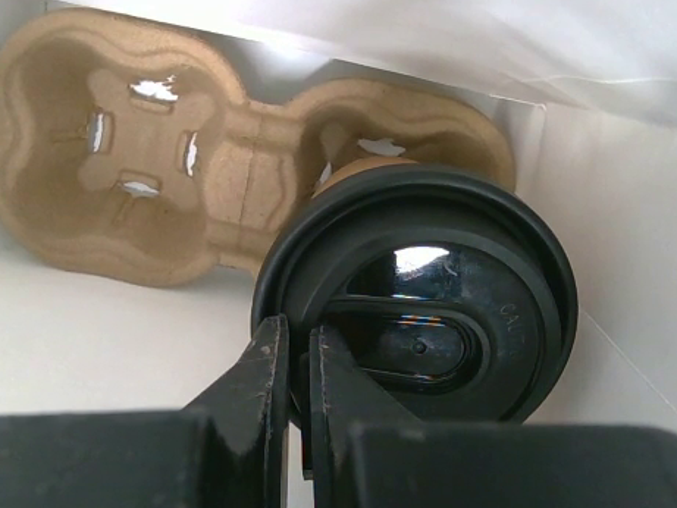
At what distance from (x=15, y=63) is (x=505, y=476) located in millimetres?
256

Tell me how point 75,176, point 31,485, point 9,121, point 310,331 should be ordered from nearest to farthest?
point 31,485 < point 310,331 < point 9,121 < point 75,176

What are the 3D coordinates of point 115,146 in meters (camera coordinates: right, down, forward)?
(-0.104, -0.050, 0.262)

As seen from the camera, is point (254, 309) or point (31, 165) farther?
point (31, 165)

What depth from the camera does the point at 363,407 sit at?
8.6 cm

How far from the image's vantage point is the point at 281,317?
14.4 centimetres

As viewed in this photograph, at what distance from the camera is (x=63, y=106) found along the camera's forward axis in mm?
245

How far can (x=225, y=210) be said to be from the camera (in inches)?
9.35

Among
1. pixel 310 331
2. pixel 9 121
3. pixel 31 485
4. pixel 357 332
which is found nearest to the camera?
pixel 31 485

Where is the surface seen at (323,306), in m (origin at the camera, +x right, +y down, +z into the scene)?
(-0.004, 0.013, 0.142)

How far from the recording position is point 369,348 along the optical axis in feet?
0.50

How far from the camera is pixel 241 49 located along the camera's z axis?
0.838 ft

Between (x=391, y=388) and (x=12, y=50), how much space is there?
0.657 feet

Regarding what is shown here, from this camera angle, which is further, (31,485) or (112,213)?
(112,213)

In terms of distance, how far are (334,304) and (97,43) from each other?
0.533ft

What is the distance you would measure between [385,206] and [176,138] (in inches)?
6.01

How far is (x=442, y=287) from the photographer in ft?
0.48

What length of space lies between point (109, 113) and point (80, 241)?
0.06m

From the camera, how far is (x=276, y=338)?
0.406 feet

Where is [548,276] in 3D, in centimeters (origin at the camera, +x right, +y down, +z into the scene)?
(5.6, 0.6, 15.6)

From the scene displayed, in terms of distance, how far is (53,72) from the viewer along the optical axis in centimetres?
24.0

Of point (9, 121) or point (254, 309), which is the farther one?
point (9, 121)

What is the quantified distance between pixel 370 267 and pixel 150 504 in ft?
0.37
